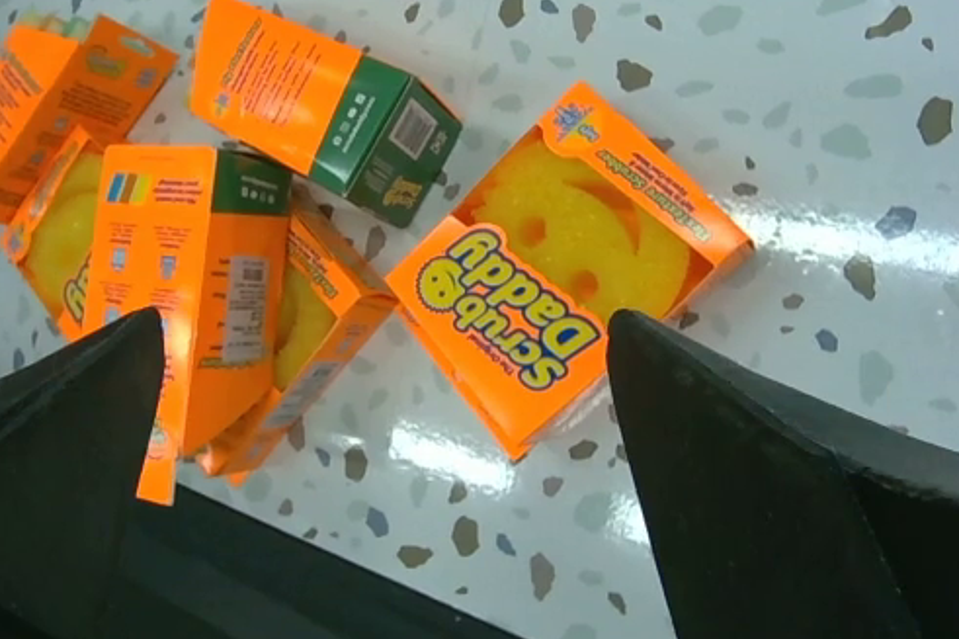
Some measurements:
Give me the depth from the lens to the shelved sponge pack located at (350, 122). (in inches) about 14.3 inches
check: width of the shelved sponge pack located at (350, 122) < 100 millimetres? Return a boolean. true
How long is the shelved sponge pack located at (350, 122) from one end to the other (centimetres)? about 14.5 centimetres
